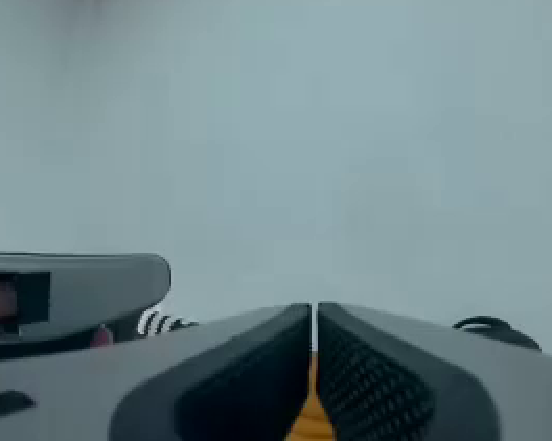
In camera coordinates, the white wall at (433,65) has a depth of 76cm.
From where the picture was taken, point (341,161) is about 91cm away.
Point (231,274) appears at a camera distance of 111cm.
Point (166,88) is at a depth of 122cm.
